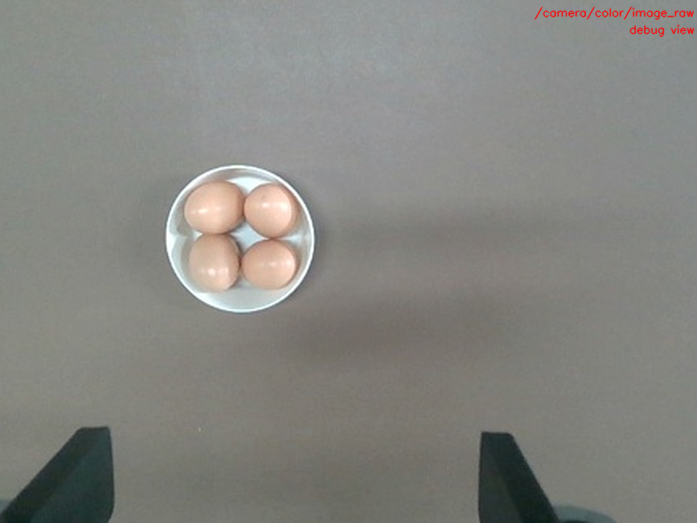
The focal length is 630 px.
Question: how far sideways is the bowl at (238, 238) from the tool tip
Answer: 7.5 centimeters to the left

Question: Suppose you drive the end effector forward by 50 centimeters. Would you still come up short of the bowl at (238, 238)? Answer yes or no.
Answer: no

